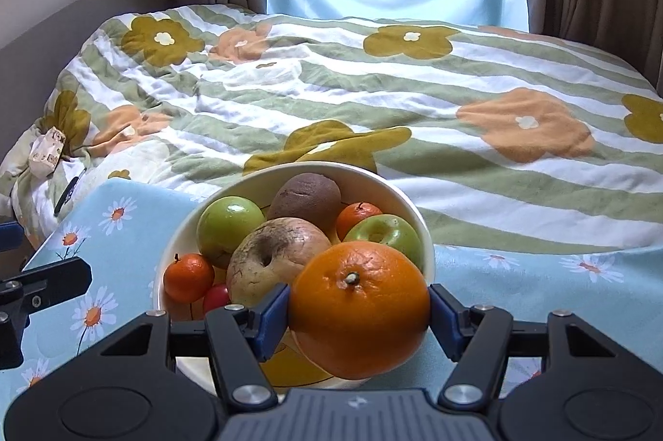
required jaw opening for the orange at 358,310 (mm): 50
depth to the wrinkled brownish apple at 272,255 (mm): 203
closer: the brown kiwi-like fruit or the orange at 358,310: orange
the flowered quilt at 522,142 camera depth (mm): 604
